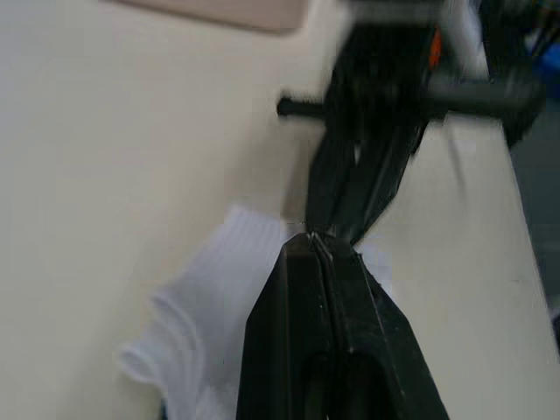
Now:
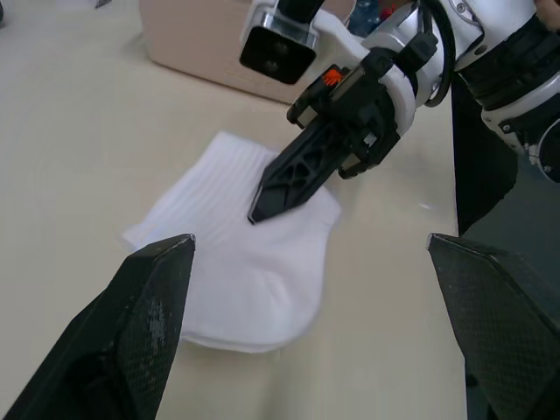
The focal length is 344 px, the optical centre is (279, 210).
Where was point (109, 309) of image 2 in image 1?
on the gripper
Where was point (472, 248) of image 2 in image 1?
on the gripper
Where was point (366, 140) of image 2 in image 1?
moved
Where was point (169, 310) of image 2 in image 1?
on the gripper
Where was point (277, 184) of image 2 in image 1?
moved
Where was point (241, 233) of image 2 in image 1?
moved
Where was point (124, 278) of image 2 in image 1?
on the gripper
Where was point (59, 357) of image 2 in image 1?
on the gripper
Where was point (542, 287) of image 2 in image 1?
on the gripper
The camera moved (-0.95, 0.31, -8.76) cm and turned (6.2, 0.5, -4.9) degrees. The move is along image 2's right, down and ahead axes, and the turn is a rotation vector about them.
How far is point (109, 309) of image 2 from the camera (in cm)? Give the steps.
In image 1: it moves with the camera, so can't triangulate
Estimated depth ~ 6.0 cm
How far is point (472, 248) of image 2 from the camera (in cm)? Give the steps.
In image 1: it moves with the camera, so can't triangulate
Estimated depth ~ 8.1 cm
